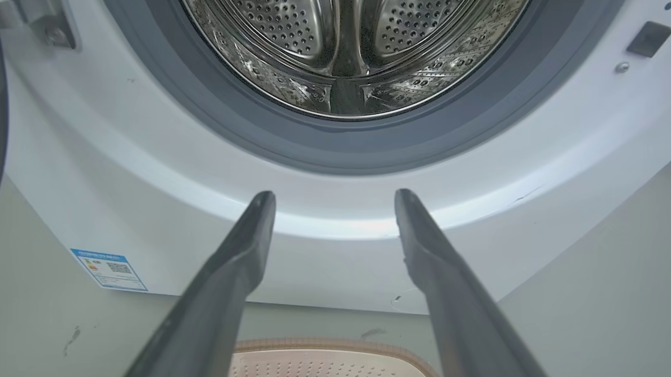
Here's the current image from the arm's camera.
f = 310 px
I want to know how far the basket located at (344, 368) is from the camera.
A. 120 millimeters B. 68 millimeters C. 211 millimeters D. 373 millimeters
D. 373 millimeters
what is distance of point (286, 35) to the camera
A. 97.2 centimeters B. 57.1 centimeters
B. 57.1 centimeters
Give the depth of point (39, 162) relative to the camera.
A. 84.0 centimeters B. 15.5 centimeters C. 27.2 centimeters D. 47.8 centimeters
C. 27.2 centimeters
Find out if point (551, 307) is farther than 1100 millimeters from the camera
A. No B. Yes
A. No
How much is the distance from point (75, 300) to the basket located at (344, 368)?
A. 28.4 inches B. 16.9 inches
B. 16.9 inches
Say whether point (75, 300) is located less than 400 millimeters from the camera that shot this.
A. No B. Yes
A. No
